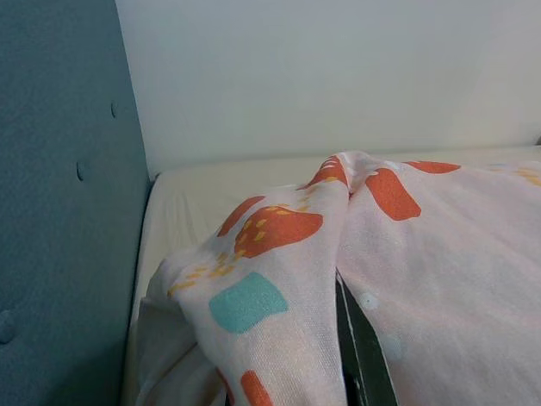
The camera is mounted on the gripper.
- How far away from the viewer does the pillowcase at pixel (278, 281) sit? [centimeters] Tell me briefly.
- Approximately 7.6 cm.
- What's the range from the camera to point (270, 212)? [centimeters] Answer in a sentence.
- I'd say 10.3 cm.
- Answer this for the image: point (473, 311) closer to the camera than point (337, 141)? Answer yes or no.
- yes
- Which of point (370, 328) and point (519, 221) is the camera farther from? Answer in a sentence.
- Point (519, 221) is more distant.
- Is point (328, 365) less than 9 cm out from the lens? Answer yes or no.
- yes
